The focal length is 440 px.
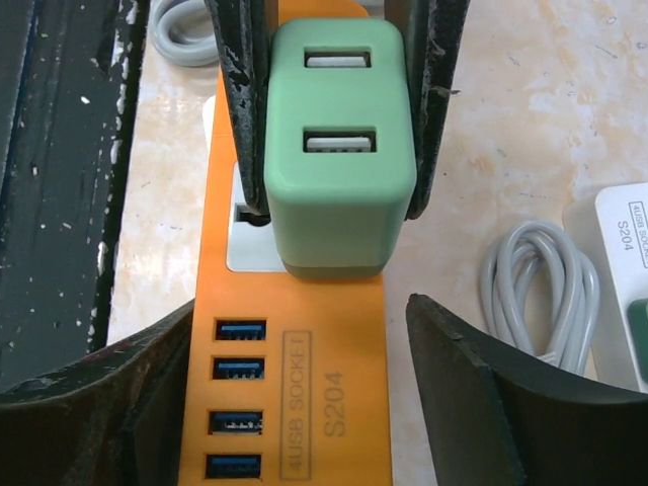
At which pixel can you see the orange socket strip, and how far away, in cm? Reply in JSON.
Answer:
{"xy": [342, 386], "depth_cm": 10.2}

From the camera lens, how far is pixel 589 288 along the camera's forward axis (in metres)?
0.21

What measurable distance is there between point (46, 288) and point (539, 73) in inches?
12.40

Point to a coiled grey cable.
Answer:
[540,293]

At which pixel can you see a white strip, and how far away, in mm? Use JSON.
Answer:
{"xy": [641, 243], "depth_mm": 214}

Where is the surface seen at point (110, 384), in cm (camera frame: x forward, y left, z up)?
(7.8, 3.8, -2.5)

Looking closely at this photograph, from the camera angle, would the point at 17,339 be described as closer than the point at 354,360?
No

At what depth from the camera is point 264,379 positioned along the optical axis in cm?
10.3

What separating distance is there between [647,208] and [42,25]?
364mm

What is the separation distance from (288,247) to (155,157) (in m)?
0.20

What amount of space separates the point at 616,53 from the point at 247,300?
0.29 m

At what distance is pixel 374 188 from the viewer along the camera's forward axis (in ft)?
0.23

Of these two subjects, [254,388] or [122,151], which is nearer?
[254,388]

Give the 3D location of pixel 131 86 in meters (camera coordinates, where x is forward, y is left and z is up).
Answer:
(0.268, 0.118, 0.096)

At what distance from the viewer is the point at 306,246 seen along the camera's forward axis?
0.09 meters

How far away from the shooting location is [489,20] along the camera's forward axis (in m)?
0.27

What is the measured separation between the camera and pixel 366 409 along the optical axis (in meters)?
0.10

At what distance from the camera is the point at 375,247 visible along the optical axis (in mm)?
86

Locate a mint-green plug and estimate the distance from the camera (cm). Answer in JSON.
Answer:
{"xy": [338, 152], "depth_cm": 7.5}

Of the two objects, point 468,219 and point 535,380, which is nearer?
point 535,380

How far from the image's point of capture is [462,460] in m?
0.10
